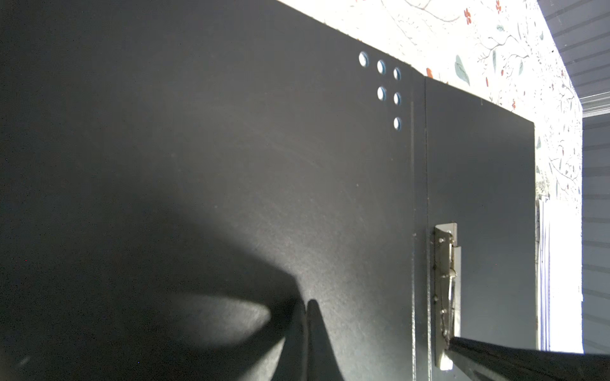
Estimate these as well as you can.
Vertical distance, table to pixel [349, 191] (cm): 0.0
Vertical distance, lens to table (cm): 8.6
